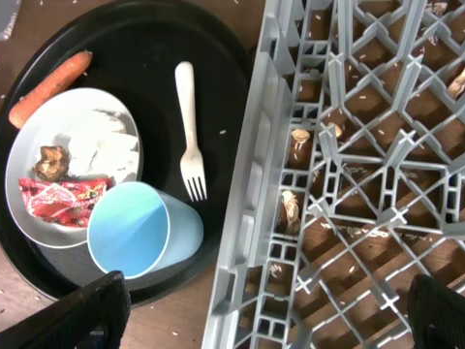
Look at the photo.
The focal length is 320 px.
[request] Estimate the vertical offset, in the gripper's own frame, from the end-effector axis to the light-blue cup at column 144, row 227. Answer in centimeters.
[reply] 10.7 cm down
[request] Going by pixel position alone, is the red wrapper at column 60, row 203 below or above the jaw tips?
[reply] above
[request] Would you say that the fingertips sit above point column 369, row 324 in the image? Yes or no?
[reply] yes
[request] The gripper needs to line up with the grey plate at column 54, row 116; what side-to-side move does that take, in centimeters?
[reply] 26.2 cm to the left
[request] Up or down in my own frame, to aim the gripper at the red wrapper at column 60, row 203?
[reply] down
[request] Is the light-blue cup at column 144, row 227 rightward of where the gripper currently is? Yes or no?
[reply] no
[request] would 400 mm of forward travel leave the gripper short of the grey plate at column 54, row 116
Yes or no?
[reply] no
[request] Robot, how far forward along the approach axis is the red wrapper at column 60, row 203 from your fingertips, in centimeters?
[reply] 24.4 cm
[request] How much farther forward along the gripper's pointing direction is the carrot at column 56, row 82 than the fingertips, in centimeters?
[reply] 32.7 cm
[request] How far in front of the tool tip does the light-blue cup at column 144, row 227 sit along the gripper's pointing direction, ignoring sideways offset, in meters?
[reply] 0.191 m
